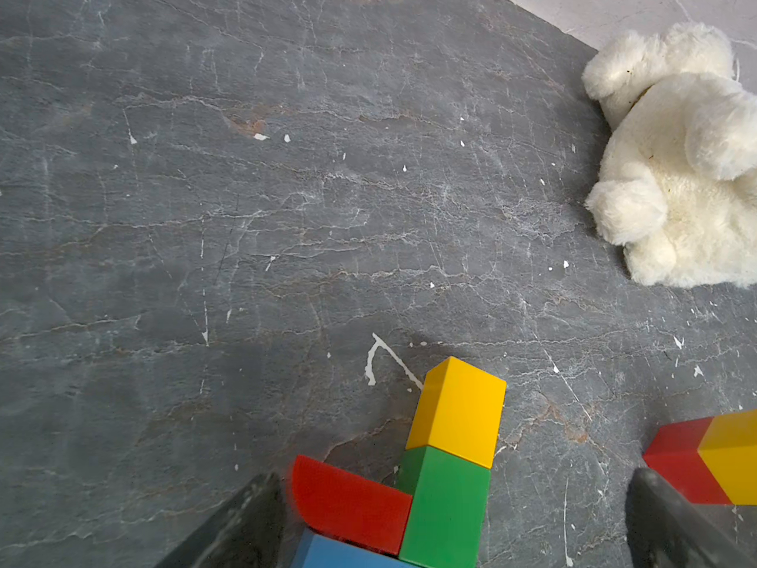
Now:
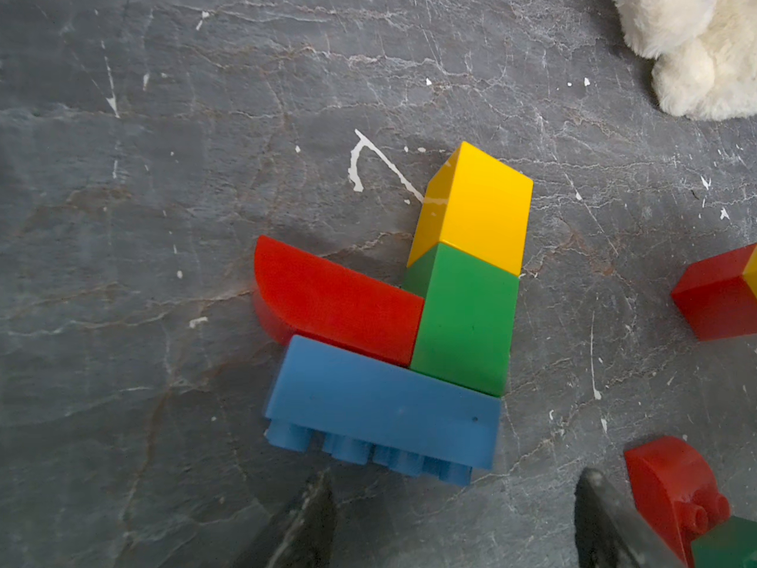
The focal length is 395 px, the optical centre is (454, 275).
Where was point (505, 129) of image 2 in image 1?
[493, 316]
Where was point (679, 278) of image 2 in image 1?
[651, 440]
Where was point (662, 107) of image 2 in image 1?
[634, 279]
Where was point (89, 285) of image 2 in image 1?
[175, 480]
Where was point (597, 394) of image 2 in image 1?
[569, 561]
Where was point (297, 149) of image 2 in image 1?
[328, 355]
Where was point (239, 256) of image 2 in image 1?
[279, 449]
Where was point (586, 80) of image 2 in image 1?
[565, 263]
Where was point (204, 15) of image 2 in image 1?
[271, 259]
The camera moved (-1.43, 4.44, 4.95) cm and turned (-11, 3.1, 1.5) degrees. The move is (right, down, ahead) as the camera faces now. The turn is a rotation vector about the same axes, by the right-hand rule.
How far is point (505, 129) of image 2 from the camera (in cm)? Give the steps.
In image 1: (493, 316)
Lens distortion: small, but non-square pixels can throw off triangulation
Estimated depth ~ 19.7 cm
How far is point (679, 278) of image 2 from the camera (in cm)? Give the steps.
In image 1: (651, 440)
Lens distortion: small, but non-square pixels can throw off triangulation
Estimated depth ~ 23.1 cm
